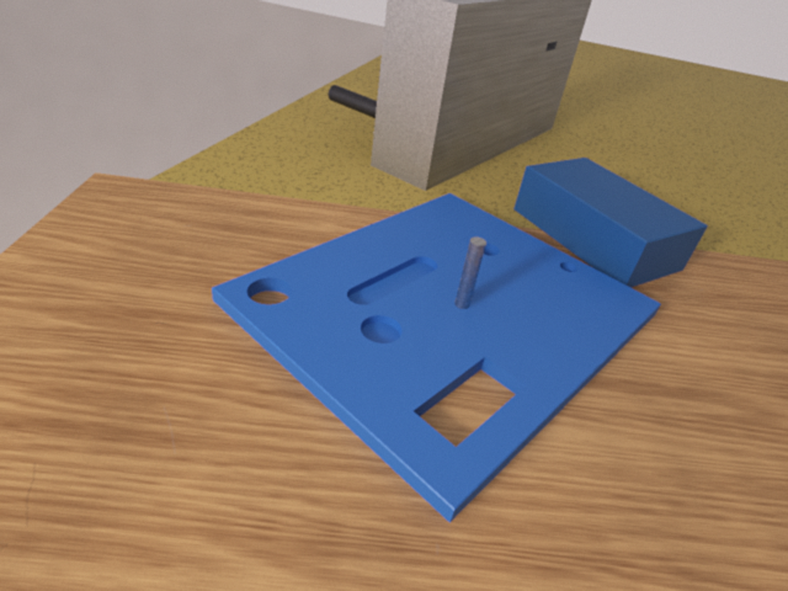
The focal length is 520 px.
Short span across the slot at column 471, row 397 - 2.2 cm
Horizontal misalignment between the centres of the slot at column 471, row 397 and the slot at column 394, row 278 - 8.5 cm
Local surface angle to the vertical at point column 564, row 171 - 90 deg
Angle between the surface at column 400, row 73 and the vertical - 0 deg
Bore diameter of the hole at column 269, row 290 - 2.1 cm
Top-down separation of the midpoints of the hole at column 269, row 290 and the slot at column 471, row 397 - 11.1 cm
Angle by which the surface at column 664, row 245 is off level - 90 deg
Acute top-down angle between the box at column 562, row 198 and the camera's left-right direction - 60 deg
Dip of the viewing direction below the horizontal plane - 37 deg
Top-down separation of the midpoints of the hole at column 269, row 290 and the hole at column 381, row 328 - 5.9 cm
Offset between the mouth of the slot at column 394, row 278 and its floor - 0.5 cm
